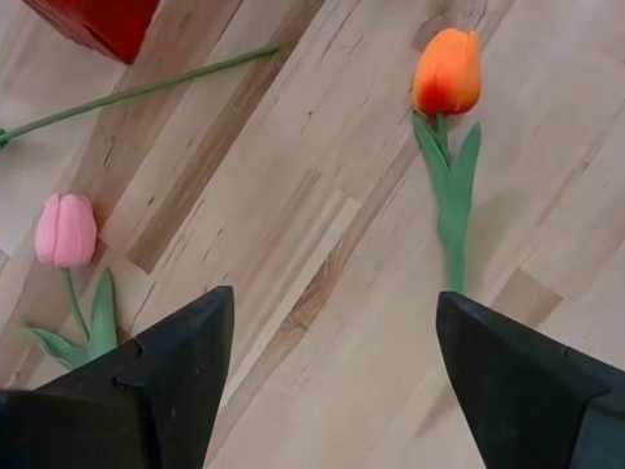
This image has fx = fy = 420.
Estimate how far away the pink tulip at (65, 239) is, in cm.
25.3
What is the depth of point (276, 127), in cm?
26.2
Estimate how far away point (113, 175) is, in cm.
27.6
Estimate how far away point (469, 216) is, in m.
0.25
